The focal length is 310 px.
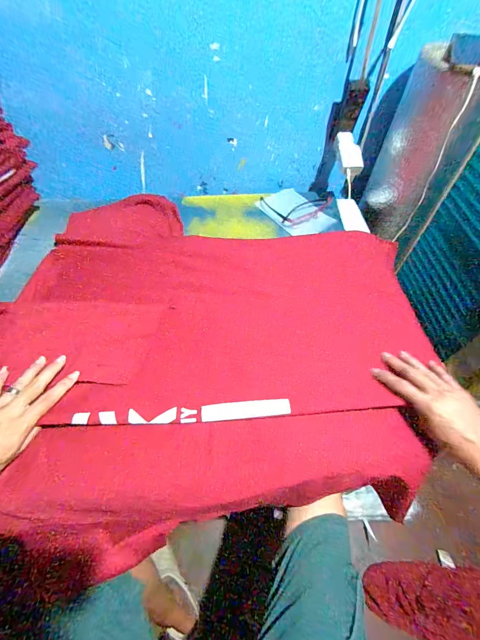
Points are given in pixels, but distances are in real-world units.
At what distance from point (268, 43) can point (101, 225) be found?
508 mm

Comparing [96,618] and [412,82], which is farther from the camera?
[412,82]

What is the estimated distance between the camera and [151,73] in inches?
25.43

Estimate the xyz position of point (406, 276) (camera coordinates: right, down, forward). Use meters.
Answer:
(0.492, -0.128, 0.915)

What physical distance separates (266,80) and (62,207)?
56.0 centimetres

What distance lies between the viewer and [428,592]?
1.536 ft

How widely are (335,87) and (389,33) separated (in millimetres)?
120

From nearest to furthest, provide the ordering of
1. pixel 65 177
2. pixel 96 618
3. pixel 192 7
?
pixel 96 618
pixel 192 7
pixel 65 177

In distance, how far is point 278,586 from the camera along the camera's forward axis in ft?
1.707

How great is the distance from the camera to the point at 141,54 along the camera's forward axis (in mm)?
627

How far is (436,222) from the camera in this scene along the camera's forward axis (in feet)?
2.630

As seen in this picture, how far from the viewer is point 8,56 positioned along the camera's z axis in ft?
1.916

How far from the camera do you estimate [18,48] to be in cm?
58.3

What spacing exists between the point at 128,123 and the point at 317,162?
466 millimetres

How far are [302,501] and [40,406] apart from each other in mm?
477

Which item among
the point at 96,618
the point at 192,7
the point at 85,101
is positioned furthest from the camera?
the point at 85,101

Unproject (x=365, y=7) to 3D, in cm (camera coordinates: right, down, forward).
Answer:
(23.1, -57.6, 57.0)

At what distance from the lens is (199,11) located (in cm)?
57.8

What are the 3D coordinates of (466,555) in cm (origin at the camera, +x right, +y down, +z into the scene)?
(31.3, 32.5, 42.6)

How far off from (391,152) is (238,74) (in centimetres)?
37.3

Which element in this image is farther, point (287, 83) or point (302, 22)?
point (287, 83)

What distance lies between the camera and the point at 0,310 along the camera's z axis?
54.4 centimetres

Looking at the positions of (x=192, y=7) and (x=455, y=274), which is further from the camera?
(x=455, y=274)
